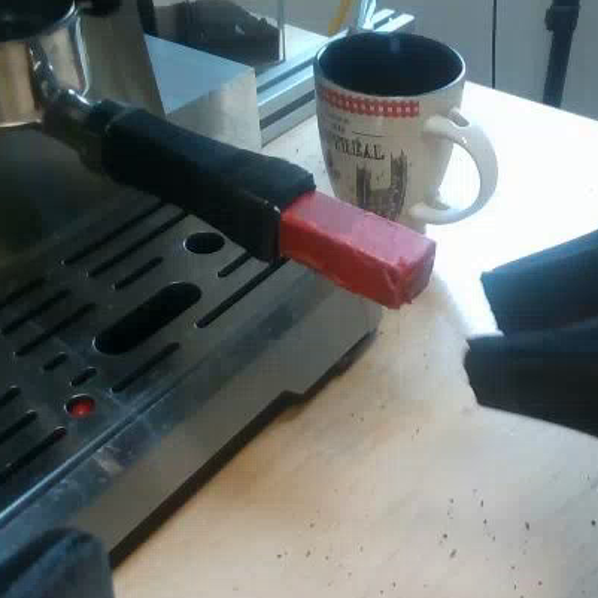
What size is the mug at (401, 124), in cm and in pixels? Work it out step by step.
Real size ≈ 10.9 cm
Edges: (377, 33), (427, 223)
Apparent size = √((427 - 377)² + (223 - 33)²) = 196 px
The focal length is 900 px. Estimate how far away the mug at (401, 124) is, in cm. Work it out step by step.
Depth = focal length × real size / apparent size = 900 × 10.9 / 196 = 50.1 cm
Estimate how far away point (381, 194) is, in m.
0.51
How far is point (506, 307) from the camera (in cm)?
28.2
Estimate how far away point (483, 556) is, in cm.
36.9
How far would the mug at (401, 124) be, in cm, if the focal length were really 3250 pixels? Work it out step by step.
Depth = focal length × real size / apparent size = 3250 × 10.9 / 196 = 180.7 cm
